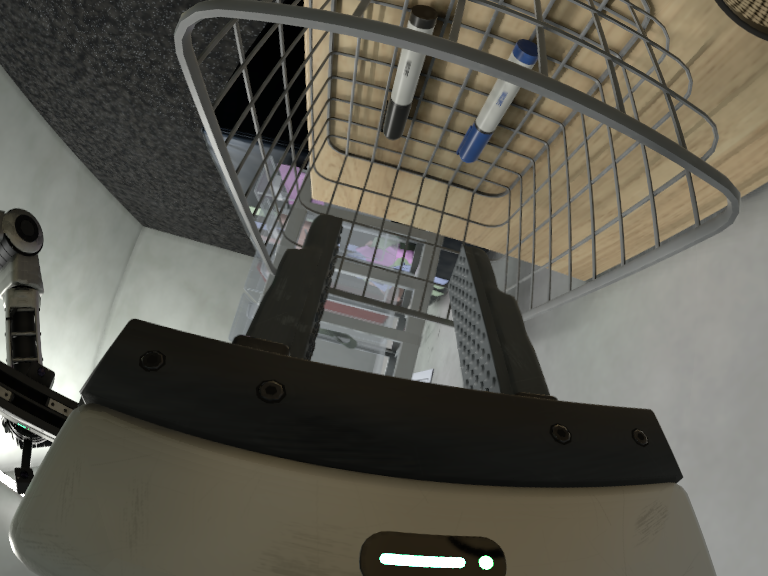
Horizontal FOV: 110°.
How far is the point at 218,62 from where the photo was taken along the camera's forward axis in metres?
1.305

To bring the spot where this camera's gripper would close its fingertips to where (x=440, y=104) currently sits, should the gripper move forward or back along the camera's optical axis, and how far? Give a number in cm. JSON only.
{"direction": "forward", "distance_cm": 14.7}

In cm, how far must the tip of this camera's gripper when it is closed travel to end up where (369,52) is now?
20.1

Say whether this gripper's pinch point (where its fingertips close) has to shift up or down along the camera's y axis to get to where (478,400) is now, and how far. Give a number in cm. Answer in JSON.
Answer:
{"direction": "down", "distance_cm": 3.3}

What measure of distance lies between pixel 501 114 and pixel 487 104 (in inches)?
0.51

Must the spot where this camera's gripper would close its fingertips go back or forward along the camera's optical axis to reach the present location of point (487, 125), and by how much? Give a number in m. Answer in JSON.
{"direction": "forward", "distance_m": 0.132}

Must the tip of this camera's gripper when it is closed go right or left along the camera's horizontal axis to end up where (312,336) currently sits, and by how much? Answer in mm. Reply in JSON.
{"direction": "left", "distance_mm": 22}

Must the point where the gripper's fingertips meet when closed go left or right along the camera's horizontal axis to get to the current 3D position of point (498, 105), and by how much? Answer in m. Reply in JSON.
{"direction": "right", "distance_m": 0.077}

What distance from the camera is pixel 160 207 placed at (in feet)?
9.923

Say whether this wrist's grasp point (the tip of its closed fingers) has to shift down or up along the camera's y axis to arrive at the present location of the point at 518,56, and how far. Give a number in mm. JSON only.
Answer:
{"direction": "up", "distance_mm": 134}

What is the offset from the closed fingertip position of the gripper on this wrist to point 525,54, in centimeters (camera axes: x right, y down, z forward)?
(8.3, -13.3, 5.8)

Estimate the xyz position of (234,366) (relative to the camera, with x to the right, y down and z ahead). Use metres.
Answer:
(-0.024, 0.013, 0.061)

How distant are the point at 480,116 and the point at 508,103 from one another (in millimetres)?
29

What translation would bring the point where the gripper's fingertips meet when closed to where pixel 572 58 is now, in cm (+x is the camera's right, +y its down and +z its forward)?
(12.3, -14.3, 6.8)

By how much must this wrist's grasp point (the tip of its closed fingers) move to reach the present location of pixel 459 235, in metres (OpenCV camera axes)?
(0.096, -0.057, 0.374)

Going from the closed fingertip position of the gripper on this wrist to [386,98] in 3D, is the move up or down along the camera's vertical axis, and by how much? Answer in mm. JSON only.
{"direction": "up", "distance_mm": 144}

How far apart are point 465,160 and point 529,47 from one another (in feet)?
0.428

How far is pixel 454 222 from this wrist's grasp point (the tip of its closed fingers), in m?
0.360

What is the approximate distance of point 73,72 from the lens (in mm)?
1391

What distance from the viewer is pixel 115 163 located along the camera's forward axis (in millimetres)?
2350
